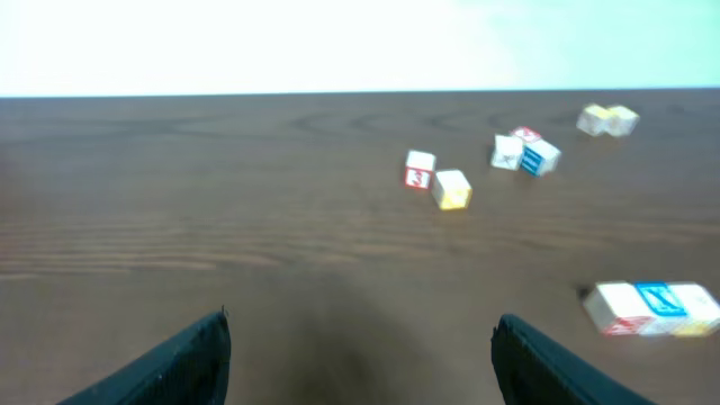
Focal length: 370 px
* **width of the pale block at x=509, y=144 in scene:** 3 centimetres
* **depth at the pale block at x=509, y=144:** 45 centimetres
